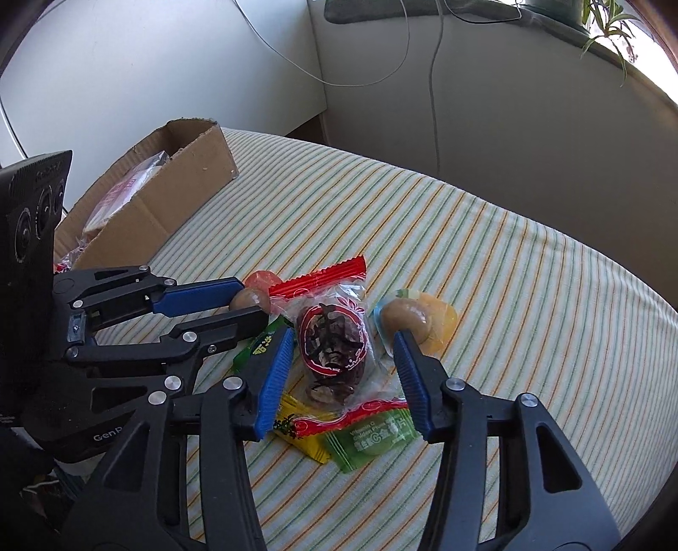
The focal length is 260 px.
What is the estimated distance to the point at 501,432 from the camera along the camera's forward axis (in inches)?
2.38

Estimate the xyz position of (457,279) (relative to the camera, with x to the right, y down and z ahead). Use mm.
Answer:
(72, 7, 150)

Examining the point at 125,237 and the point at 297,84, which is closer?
the point at 125,237

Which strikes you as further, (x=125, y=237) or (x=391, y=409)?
(x=125, y=237)

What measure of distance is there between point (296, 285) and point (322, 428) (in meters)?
0.073

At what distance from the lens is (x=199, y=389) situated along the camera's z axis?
13.1 centimetres

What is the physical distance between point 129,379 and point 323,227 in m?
0.155

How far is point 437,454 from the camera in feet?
0.324

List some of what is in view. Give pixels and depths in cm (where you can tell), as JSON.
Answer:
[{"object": "open brown cardboard box", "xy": [169, 211], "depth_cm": 19.2}, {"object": "yellow wrapped sweet", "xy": [312, 446], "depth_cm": 10.7}, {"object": "orange-backed blister", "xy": [413, 324]}, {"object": "slim green sachet", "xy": [258, 349]}]

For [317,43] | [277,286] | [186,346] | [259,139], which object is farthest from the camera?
[317,43]

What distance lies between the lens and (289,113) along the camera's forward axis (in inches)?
20.54

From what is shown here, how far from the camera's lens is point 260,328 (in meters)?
0.141

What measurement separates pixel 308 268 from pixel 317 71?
587 millimetres

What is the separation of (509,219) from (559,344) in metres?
0.100

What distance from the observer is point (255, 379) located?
0.078 meters

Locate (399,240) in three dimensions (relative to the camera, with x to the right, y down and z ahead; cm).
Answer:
(4.0, -1.9, 17.2)

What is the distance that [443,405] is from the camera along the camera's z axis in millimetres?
70

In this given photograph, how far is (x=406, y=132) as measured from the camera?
0.519 metres
